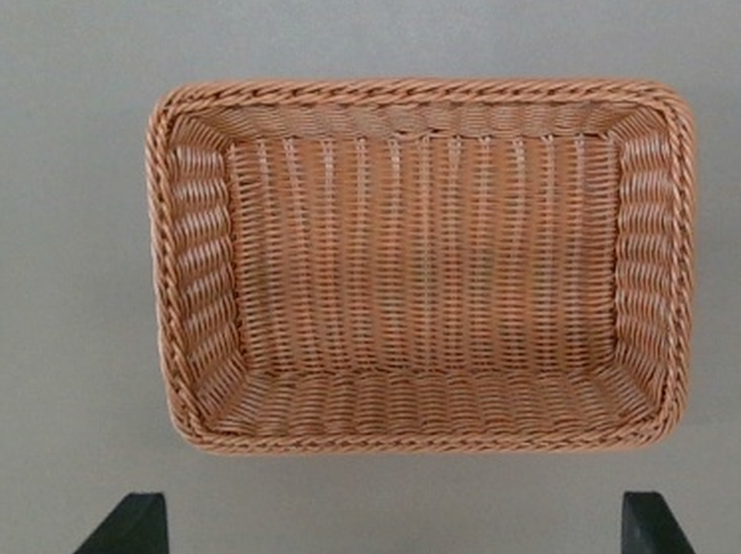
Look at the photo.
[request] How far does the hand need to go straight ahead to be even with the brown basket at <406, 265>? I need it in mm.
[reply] 382 mm.
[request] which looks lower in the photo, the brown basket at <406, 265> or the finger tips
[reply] The finger tips.
